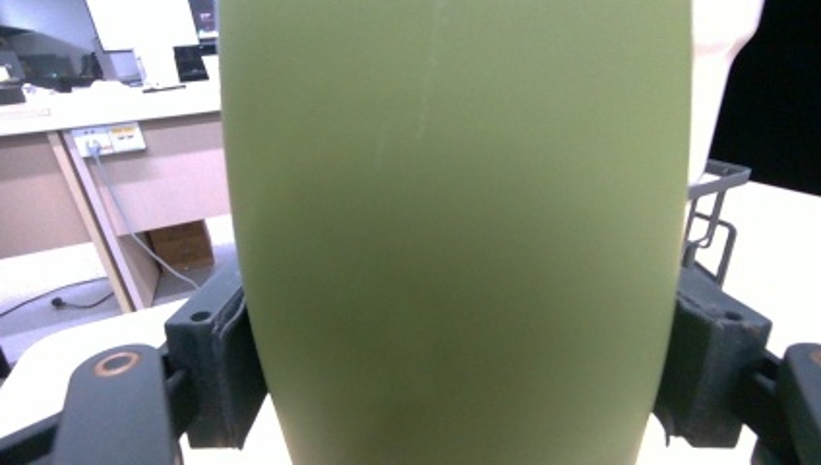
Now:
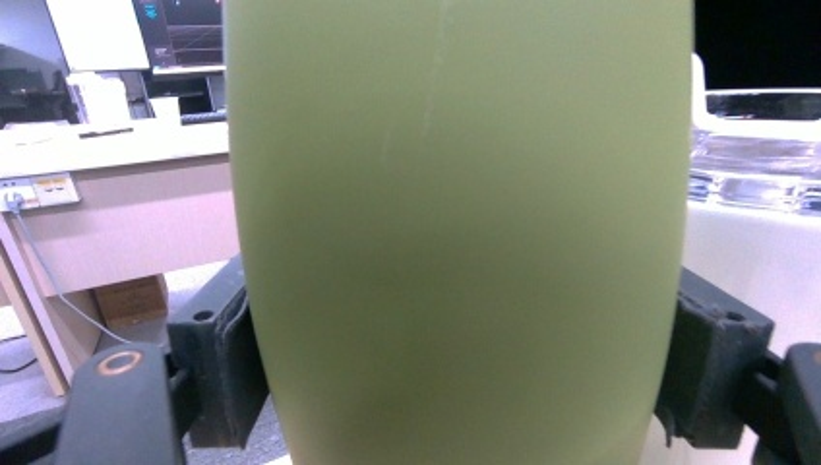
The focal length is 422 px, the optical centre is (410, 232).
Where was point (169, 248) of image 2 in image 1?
[221, 194]
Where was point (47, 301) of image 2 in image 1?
[119, 239]
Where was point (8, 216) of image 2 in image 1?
[88, 161]
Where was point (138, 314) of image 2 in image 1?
[189, 262]
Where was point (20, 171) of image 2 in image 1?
[97, 120]
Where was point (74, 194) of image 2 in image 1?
[141, 142]
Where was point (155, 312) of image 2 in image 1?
[203, 261]
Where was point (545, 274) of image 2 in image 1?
out of view
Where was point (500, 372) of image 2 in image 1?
out of view
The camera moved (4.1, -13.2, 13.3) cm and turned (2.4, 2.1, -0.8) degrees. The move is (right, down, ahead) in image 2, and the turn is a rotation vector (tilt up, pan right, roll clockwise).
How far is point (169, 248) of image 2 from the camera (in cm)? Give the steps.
Same point in image 1: (221, 194)
Lens distortion: small
With the camera's turn undone = (221, 194) rotated by (-2.4, -2.1, 0.8) degrees = (203, 208)
Shift in y = 208 − 248 = -40 px
Pixels from centre = 208 − 232 = -24 px
Depth = (focal length × move down − pixels from centre × move ahead) / shift = (422 × (-13.2) − (-24) × 13.3) / (-40) = (-5570.4 − (-319.2)) / (-40) = -5251.2 / (-40) = 131.3 cm
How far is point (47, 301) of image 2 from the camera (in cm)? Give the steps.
Same point in image 1: (119, 239)
Lens distortion: small
With the camera's turn undone = (119, 239) rotated by (-2.4, -2.1, 0.8) degrees = (95, 253)
Shift in x = 95 − 47 = 48 px
Pixels from centre = 95 − 410 = -315 px
Depth = (focal length × move right − pixels from centre × move ahead) / shift = (422 × 4.1 − (-315) × 13.3) / 48 = (1730.2 − (-4189.5)) / 48 = 5919.7 / 48 = 123.3 cm
